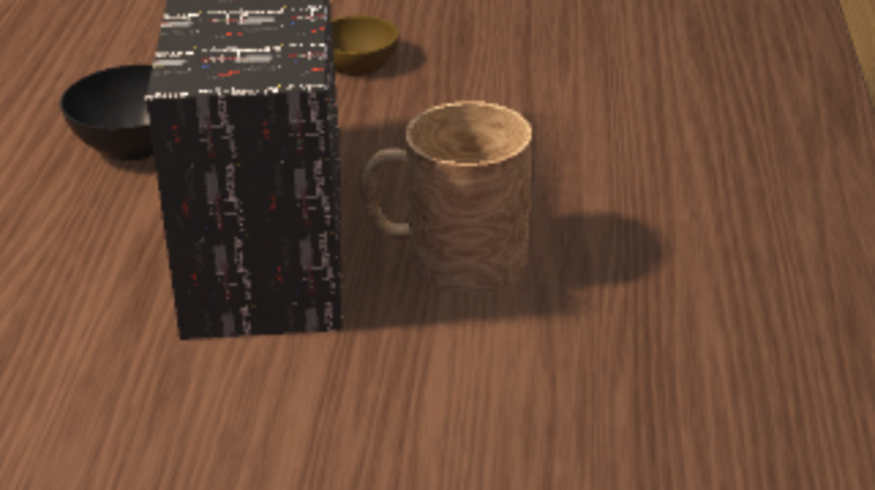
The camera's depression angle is 35 degrees.
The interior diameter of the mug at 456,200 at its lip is 3.0 inches.
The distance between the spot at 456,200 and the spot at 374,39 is 14.3 inches.
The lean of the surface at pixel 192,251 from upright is 0 degrees.
